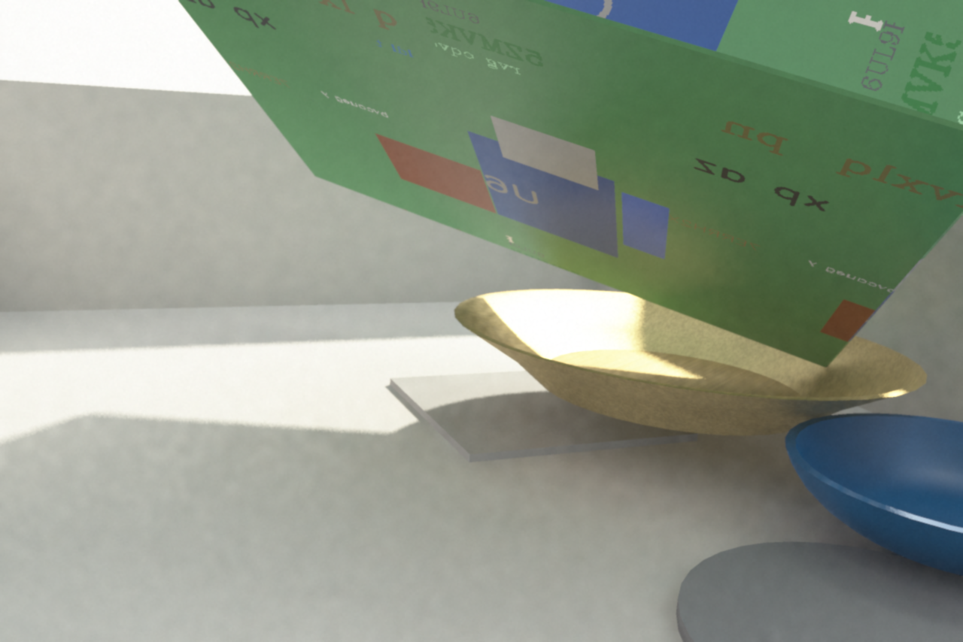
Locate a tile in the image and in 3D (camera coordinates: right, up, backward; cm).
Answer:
[518, 417], at (1.4, -3.7, -34.9)

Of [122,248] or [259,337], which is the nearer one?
[259,337]

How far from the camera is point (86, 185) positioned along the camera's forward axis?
1.567ft

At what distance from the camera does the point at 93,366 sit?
39.1 cm

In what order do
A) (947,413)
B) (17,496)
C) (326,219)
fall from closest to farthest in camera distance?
(17,496)
(947,413)
(326,219)

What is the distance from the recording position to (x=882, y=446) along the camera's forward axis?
0.298 metres

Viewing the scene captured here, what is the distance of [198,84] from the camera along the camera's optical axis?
9.180 feet

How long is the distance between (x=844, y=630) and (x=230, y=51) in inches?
9.98

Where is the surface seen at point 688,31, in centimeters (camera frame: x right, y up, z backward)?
(4.3, 6.1, -19.3)

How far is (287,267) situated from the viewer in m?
0.527

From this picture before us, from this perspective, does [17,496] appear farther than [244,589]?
Yes

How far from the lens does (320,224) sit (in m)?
0.528

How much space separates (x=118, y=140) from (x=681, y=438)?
1.073ft

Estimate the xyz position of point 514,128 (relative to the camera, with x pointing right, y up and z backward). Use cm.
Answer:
(1.0, 5.6, -27.0)

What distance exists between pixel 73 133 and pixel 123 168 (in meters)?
0.029

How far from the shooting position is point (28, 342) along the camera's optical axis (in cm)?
42.2

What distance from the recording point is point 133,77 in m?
2.615

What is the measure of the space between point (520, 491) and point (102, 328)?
26.4 centimetres
